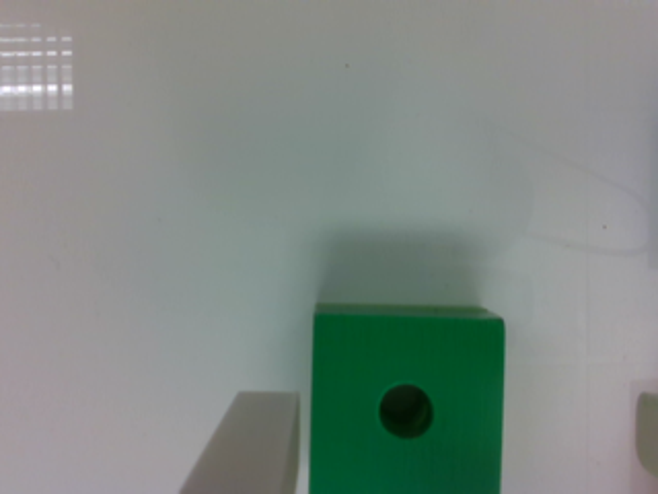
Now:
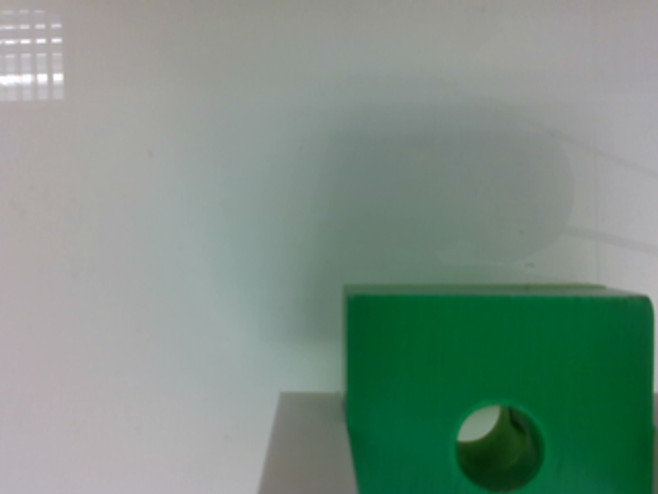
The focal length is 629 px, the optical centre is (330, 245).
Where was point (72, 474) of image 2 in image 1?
[101, 460]
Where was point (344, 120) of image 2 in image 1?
[313, 191]
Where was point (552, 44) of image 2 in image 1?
[471, 136]
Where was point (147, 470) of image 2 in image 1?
[158, 458]
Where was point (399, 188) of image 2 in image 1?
[355, 243]
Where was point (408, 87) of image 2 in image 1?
[362, 167]
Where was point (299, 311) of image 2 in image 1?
[277, 337]
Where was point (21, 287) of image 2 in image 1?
[64, 316]
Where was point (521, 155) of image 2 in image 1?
[448, 220]
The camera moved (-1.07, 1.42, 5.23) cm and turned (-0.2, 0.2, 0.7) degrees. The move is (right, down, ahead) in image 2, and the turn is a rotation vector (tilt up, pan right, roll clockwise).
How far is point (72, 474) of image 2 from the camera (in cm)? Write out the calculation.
Same point in image 1: (101, 460)
Lens distortion: small
Without the rotation = (101, 460) rotated by (0.2, -0.2, -0.7) degrees = (101, 461)
Parallax in x = 101 - 72 = 29 px
Pixels from centre = 101 - 330 = -229 px
Depth = (focal length * move right - pixels from centre * move ahead) / parallax = (629 * (-1.07) - (-229) * 5.23) / 29 = (-673.03 - (-1197.67)) / 29 = 524.64 / 29 = 18.1 cm
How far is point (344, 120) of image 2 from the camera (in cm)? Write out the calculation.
Same point in image 1: (313, 191)
Lens distortion: small
Without the rotation = (313, 191) rotated by (0.2, -0.2, -0.7) degrees = (310, 189)
Parallax in y = 189 - 120 = 69 px
Pixels from centre = 189 - 245 = -56 px
Depth = (focal length * move down - pixels from centre * move ahead) / parallax = (629 * 1.42 - (-56) * 5.23) / 69 = (893.18 - (-292.88)) / 69 = 1186.06 / 69 = 17.2 cm
